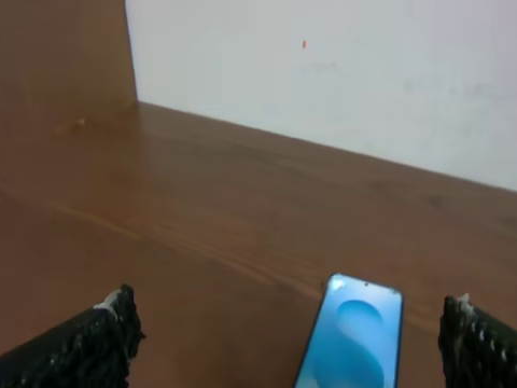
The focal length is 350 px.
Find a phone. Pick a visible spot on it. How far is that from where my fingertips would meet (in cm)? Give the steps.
Where the fingertips would meet: pixel (289, 318), depth ≈ 9.5 cm
Phone: pixel (351, 349), depth ≈ 29.3 cm
Ahead = object depth − fingertip depth = 29.3 − 9.5 = 19.8 cm
Right of the fingertips ≈ 5.0 cm
Down from the fingertips ≈ 9.7 cm
Distance = √(ahead² + right² + down²) = √(19.8² + 5.0² + 9.7²) = 22.6 cm
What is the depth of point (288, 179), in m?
0.529
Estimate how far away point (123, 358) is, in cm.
9.0
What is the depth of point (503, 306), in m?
0.359
